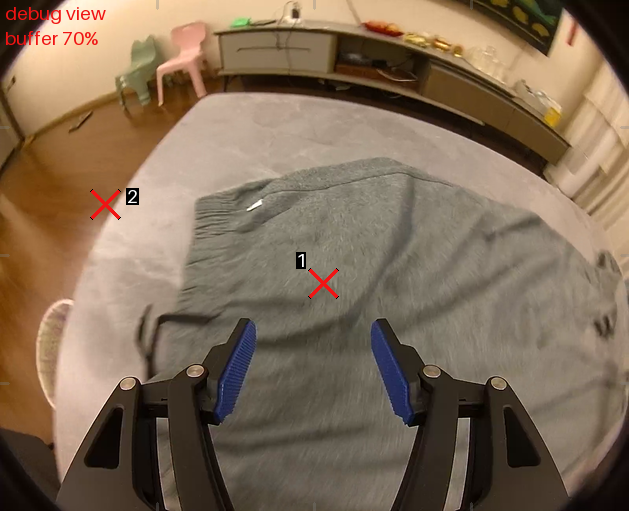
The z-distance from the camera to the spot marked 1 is 19.4 cm.
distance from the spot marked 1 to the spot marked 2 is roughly 121.0 cm
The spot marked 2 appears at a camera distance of 82.7 cm.
